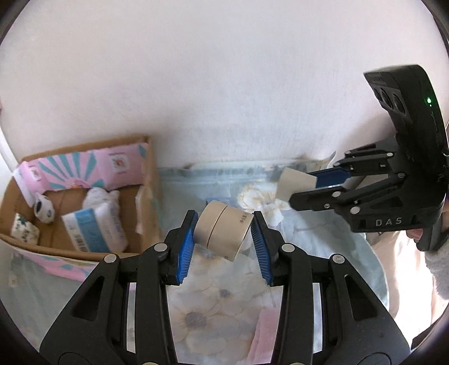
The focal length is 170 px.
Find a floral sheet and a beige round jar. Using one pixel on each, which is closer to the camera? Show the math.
Floral sheet: at (219, 306), depth: about 14.7 cm
Beige round jar: at (223, 229), depth: about 10.2 cm
Depths: 10.2 < 14.7
Closer to the camera: beige round jar
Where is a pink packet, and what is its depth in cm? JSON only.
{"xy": [84, 168], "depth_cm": 18.7}
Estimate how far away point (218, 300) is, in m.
0.151
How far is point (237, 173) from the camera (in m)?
0.262
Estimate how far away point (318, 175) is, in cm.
14.7
